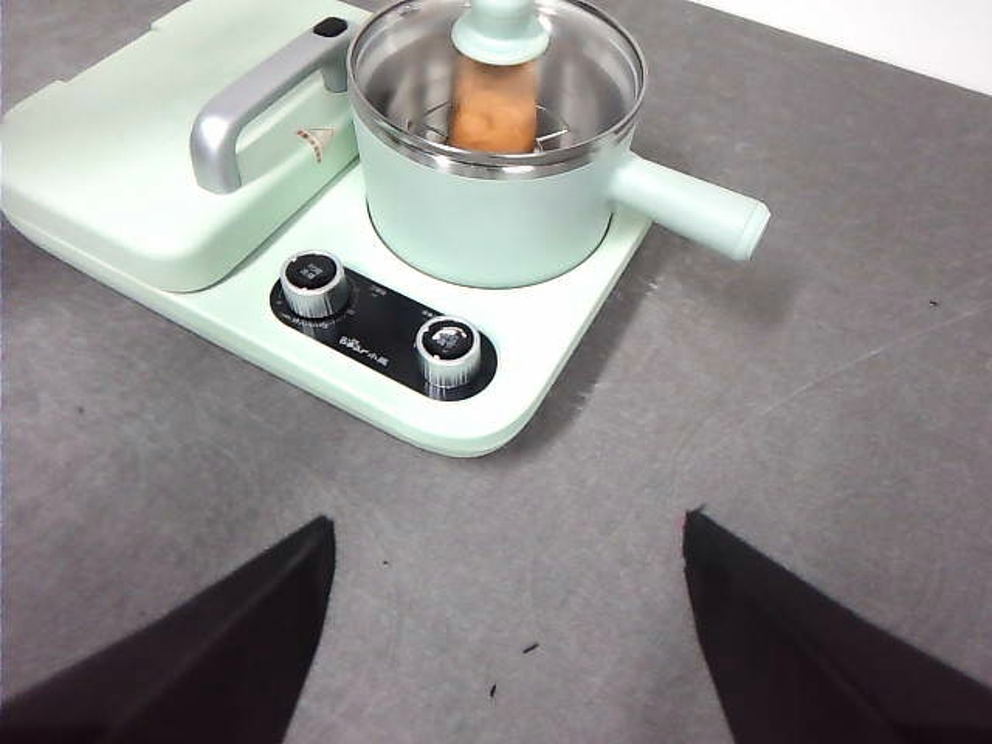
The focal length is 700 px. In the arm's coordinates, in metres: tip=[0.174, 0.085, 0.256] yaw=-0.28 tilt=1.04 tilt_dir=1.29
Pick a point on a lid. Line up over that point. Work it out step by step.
Lid: pixel (98, 166)
Going straight down, the gripper lands: below the image
Error right in the image ≈ -0.228 m
Error up in the image ≈ 0.275 m
Image right, in the arm's axes = (cos(yaw), sin(yaw)) = (cos(-0.28), sin(-0.28)) = (0.961, -0.276)
Image up, in the arm's axes = (-sin(yaw), cos(yaw)) = (0.276, 0.961)
Move = error right × image right + error up × image up = -0.228 × (0.961, -0.276) + 0.275 × (0.276, 0.961) = (-0.143, 0.327) m
New position = tip + move = (0.174, 0.085) + (-0.143, 0.327) = (0.031, 0.412) m
Distance to move = √((-0.143)² + 0.327²) = 0.357 m
Lined up to begin with (within 0.02 m)? 0.357 ≥ 0.02, so no
